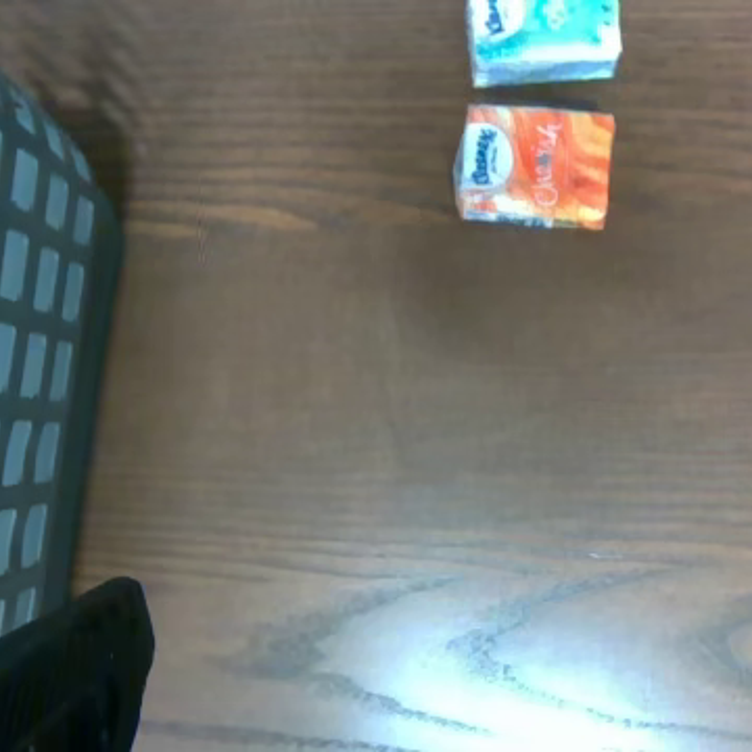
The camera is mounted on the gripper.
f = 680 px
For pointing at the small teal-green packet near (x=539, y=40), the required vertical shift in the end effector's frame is up.
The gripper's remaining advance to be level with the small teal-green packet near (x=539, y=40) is 30 centimeters.
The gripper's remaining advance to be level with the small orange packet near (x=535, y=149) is 27 centimeters.
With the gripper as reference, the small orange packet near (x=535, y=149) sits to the right.
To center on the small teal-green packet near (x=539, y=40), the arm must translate right.
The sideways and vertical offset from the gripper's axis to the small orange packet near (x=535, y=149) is 3 centimeters right and 3 centimeters up.
